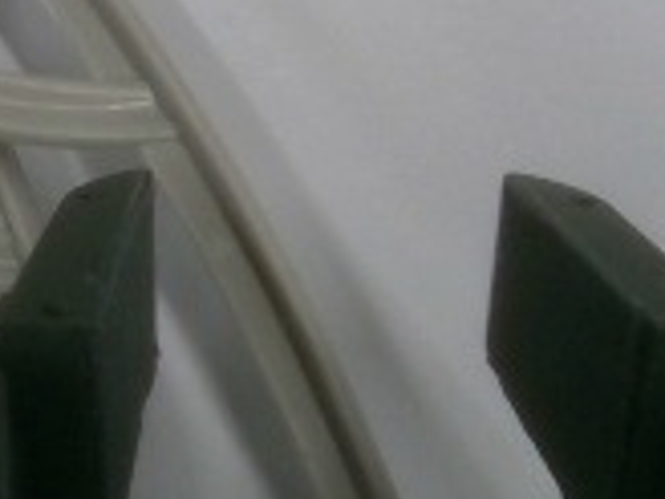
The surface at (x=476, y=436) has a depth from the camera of 130 mm.
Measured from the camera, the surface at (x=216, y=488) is 121 mm away.
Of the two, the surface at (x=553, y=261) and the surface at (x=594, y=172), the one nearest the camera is the surface at (x=553, y=261).
